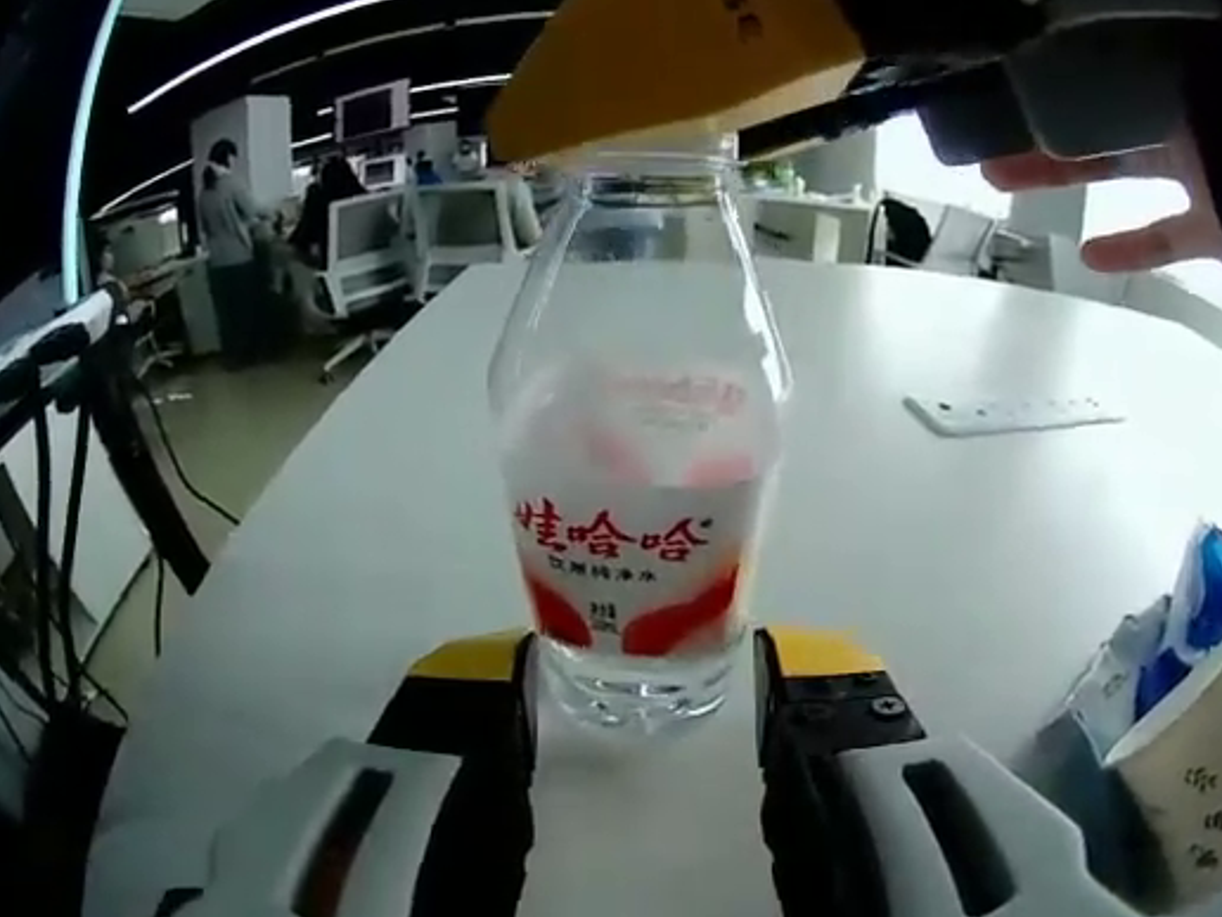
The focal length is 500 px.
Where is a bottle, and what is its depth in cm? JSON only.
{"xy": [638, 377], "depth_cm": 7.6}
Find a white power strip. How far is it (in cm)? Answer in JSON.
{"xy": [948, 418], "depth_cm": 31.9}
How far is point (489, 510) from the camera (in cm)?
24.2
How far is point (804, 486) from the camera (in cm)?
25.8
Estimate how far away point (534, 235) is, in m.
2.014
